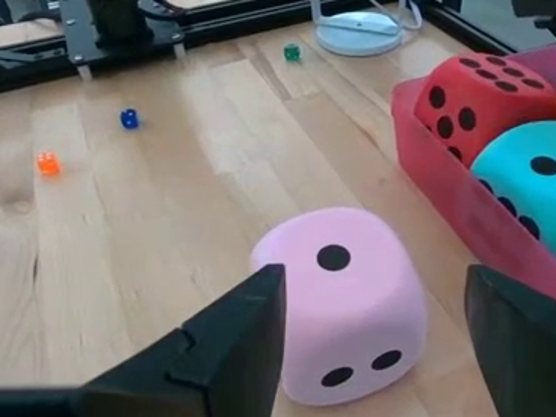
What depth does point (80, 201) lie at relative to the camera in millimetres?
422

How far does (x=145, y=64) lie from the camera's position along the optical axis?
0.587 metres

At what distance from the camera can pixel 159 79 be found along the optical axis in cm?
55.8

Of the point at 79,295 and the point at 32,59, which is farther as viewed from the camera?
the point at 32,59

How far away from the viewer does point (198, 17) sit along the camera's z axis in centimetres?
63.2

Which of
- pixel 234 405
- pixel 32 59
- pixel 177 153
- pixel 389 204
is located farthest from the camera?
pixel 32 59

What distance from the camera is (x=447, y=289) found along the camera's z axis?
1.044 ft

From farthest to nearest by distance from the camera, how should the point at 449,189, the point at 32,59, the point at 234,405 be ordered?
1. the point at 32,59
2. the point at 449,189
3. the point at 234,405

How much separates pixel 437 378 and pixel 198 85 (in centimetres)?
39.3

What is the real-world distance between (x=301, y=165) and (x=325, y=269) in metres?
0.198

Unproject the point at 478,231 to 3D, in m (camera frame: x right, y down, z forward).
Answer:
(0.131, 0.015, 0.308)

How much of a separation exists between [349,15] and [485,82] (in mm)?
338

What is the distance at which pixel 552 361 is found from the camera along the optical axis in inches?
2.69

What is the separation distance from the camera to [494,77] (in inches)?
12.29

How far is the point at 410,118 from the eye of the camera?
34.7 centimetres

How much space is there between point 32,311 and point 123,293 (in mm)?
58

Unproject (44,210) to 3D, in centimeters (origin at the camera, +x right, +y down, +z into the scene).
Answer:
(-18.5, 0.2, 41.7)

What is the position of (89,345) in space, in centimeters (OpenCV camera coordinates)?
(-11.5, 8.5, 32.1)

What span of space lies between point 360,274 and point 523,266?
0.345 ft

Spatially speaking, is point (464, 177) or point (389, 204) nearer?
point (464, 177)

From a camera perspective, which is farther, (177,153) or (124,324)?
(177,153)

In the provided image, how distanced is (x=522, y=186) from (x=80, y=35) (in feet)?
1.739

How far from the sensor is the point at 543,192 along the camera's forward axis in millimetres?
246
